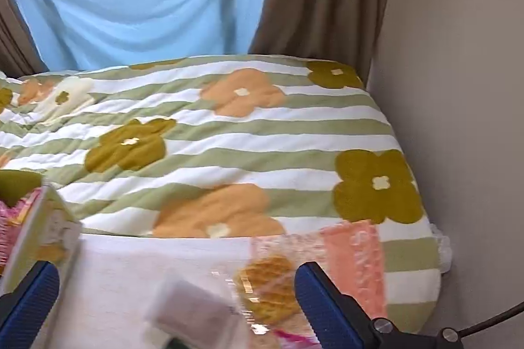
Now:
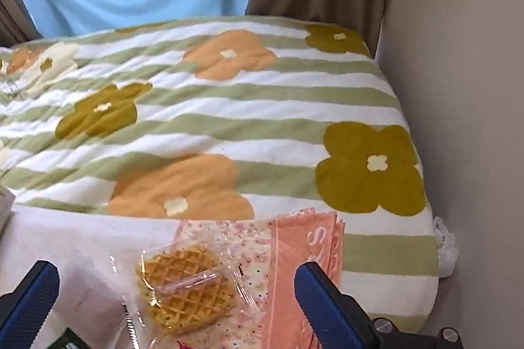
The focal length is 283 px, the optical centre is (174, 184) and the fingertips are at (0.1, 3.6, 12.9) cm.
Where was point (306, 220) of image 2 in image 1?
[348, 227]
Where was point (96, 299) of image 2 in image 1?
[204, 307]
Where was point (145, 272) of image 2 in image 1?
[246, 277]
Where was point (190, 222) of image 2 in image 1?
[260, 238]
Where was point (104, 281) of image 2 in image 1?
[206, 291]
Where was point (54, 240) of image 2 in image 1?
[138, 263]
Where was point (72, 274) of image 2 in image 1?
[173, 290]
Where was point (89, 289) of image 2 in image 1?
[196, 300]
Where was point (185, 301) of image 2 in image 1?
[282, 294]
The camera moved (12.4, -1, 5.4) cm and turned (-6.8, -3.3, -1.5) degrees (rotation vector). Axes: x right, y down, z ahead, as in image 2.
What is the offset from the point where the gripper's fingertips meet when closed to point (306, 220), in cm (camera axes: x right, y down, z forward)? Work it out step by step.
Same point in image 1: (348, 227)
Lens distortion: too large to triangulate
Depth by eye ≈ 28.0 cm
Right of the camera ≈ 14.3 cm
Down from the camera ≈ 3.9 cm
Offset = (right, down, depth) − fingertips = (14.3, 3.9, 28.0) − (0.1, 3.6, 12.9) = (14.2, 0.3, 15.1) cm
Would closing now pinch that exact spot? no
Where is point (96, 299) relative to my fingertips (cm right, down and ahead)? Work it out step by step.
Same point in image 1: (204, 307)
Lens distortion: too large to triangulate
Depth by eye ≈ 25.0 cm
Right of the camera ≈ -7.5 cm
Down from the camera ≈ 11.1 cm
Offset = (right, down, depth) − fingertips = (-7.5, 11.1, 25.0) − (0.1, 3.6, 12.9) = (-7.6, 7.5, 12.1) cm
Would closing now pinch that exact spot? no
